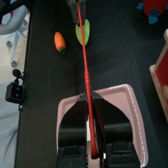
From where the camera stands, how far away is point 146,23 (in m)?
0.338

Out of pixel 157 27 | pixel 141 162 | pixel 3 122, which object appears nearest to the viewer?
pixel 141 162

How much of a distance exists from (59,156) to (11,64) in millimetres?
1630

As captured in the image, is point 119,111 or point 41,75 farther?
point 41,75

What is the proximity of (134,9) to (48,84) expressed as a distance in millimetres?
369

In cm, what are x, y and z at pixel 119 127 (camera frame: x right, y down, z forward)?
(2.4, 2.3, 7.1)

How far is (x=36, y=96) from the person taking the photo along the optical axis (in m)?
0.358

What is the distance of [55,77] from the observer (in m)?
0.364

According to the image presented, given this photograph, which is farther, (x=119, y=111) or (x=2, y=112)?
(x=2, y=112)

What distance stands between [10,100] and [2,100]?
12.2 centimetres

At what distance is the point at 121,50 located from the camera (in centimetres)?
32.9

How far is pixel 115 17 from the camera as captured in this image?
0.384 metres

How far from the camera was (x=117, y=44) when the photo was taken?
34.2 cm

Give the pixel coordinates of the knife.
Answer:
(84, 59)

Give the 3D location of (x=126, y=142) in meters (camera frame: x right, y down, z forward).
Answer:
(0.029, 0.031, 0.070)

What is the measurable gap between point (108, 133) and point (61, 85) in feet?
0.955

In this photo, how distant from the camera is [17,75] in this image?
0.387 metres

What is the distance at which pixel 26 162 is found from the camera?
290 mm
